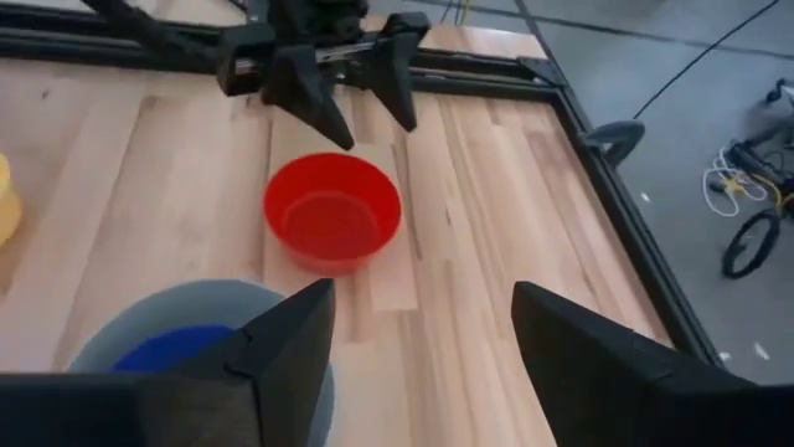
Can I get the width of the red bowl located at 331,198? Tell me briefly.
About 0.113 m.
Tell me how far into the scene the red bowl located at 331,198 sits, measured from the camera. Tell me briefly.
Around 0.406 m.
Quick one: depth of the grey bowl located at 214,302? Tell me briefly.
Its depth is about 0.278 m.
